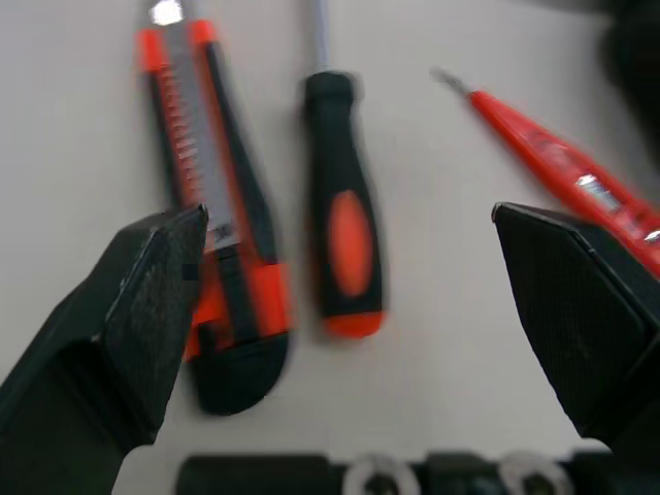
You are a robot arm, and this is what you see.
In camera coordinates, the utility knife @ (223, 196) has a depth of 14.6 centimeters.
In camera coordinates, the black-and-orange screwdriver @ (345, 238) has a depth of 14.1 centimeters.
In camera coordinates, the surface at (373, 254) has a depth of 14.1 centimeters.
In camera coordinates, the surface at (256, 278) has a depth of 13.6 centimeters.
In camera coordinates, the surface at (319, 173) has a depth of 15.0 centimeters.
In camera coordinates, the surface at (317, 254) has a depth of 14.2 centimeters.
